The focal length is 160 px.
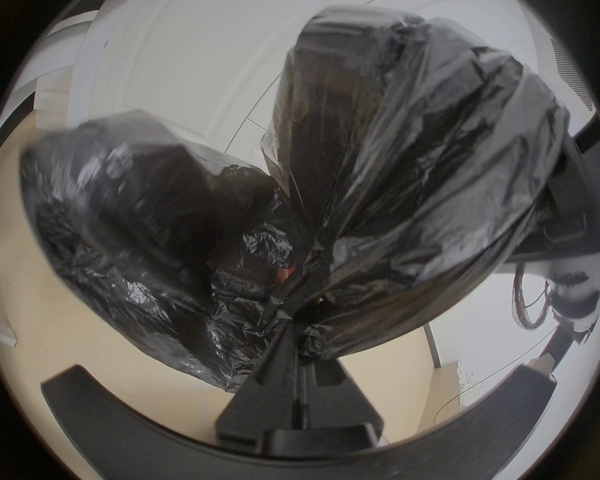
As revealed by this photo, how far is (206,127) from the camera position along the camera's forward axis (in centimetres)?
34.2

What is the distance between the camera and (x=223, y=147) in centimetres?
40.5

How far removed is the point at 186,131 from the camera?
330 millimetres

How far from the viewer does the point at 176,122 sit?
29.9cm

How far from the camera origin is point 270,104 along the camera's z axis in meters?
0.333

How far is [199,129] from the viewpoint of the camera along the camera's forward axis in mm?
339
